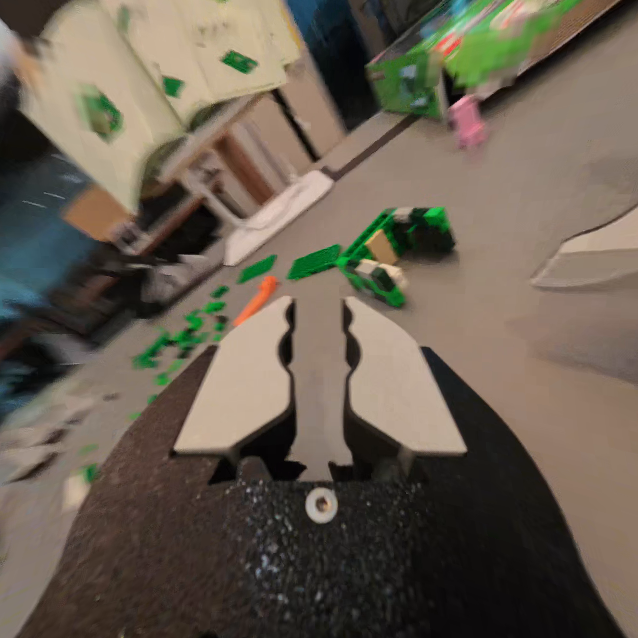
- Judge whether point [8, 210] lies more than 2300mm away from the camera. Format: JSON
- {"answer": true}
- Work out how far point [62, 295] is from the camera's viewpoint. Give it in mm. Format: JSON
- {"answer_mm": 4117}
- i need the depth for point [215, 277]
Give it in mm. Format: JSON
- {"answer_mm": 487}
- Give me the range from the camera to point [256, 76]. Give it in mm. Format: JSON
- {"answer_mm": 342}
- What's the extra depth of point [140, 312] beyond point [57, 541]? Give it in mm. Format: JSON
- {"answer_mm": 263}
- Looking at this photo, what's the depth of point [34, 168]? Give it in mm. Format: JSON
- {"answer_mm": 3149}
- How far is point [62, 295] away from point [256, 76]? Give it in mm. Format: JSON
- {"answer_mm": 5398}
